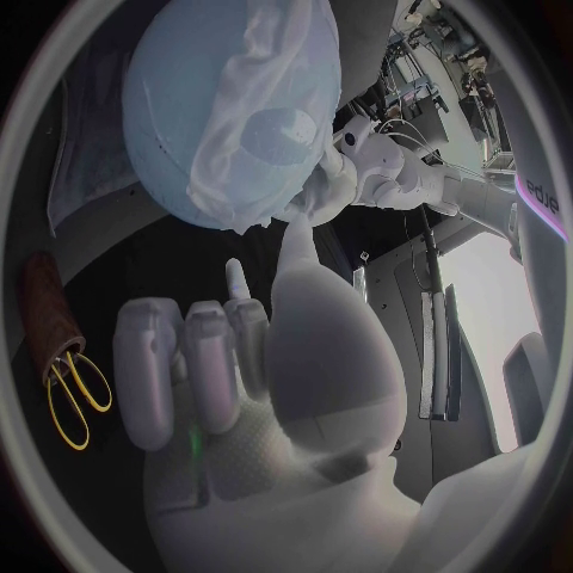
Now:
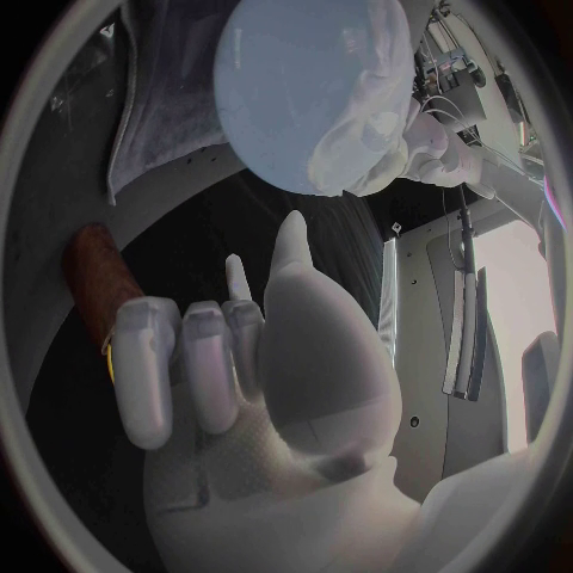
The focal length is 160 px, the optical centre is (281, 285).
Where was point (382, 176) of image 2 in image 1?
[331, 204]
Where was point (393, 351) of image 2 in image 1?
hidden
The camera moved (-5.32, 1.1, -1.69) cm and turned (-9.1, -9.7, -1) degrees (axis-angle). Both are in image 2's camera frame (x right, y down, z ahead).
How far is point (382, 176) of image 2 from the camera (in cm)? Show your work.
Match in image 1: (331, 204)
Lens distortion: too large to triangulate
Depth ≈ 21.7 cm
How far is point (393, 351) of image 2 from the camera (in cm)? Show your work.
Match in image 1: hidden, so can't triangulate
Depth ≈ 147.4 cm
